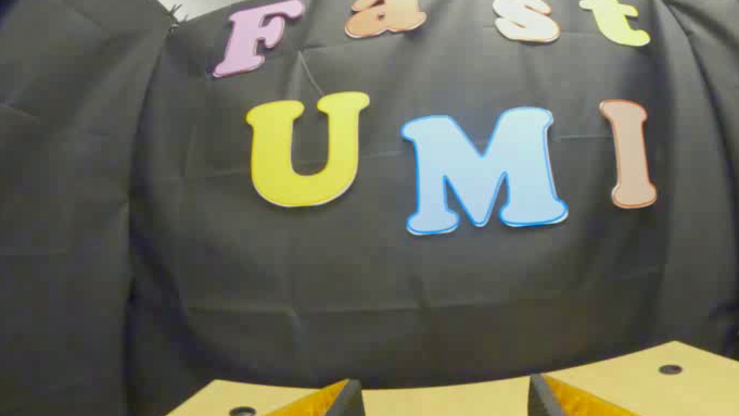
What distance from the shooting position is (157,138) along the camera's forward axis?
1.15m

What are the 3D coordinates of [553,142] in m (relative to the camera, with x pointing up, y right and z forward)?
(0.216, 0.504, 0.855)

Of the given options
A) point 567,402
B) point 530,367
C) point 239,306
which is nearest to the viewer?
point 567,402

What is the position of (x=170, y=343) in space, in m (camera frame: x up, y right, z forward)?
(-0.500, -0.725, 0.984)

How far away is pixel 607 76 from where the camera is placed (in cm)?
84.0

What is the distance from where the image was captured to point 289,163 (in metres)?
1.02

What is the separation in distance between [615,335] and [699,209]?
0.52m

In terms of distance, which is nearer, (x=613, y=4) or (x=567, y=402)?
(x=567, y=402)

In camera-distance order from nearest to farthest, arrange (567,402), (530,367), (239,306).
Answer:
1. (567,402)
2. (530,367)
3. (239,306)

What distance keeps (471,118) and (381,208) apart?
1.241ft

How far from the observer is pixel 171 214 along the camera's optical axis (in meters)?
1.07

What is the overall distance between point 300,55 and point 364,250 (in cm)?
75.7

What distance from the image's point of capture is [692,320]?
67.5 centimetres

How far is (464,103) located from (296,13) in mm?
766

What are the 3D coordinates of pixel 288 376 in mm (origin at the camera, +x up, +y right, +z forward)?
(-549, -268, 903)

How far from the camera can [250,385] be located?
0.75m

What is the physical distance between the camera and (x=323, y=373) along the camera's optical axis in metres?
0.89

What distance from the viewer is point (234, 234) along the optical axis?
101.0 cm

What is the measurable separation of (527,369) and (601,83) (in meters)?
1.02

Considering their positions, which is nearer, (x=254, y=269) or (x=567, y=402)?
(x=567, y=402)

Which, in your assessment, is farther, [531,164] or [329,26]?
[329,26]

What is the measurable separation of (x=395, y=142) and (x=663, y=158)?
32.37 inches

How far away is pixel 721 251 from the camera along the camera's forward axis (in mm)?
665
